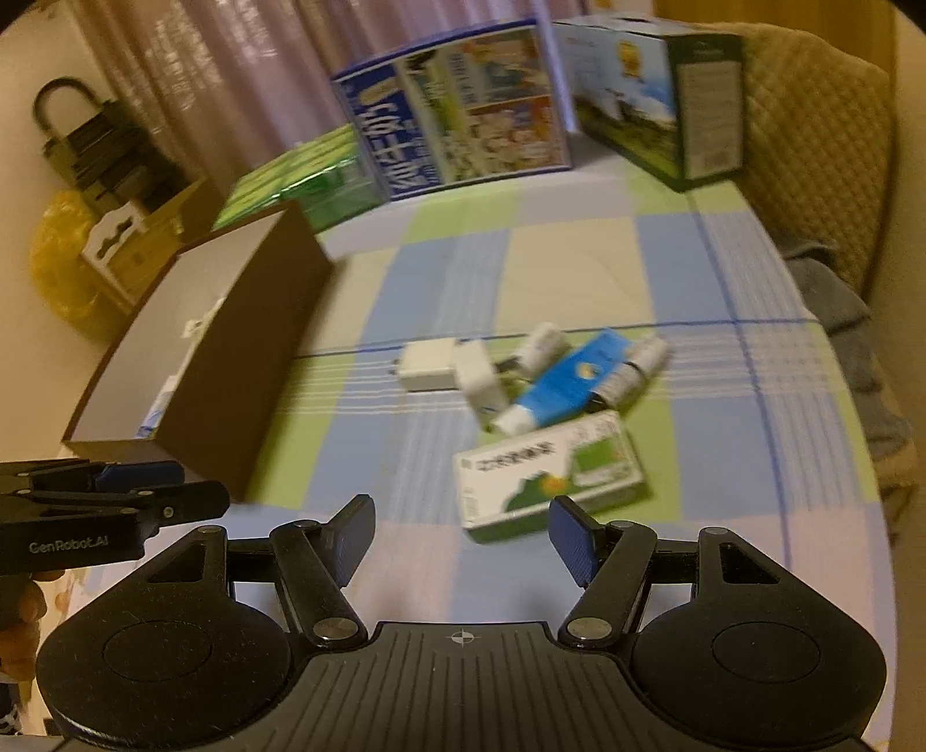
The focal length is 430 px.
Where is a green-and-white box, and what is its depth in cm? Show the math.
Position in the image: (583, 458)
Endpoints: (458, 501), (633, 450)
Span in the image = √((633 - 458)² + (501 - 450)²) = 182 px
Real span ≈ 11.7 cm
Distance = focal length · real span / span in the image = 430 · 11.7 / 182 = 27.6 cm
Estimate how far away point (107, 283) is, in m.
1.08
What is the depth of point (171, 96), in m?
1.17
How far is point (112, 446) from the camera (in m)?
0.30
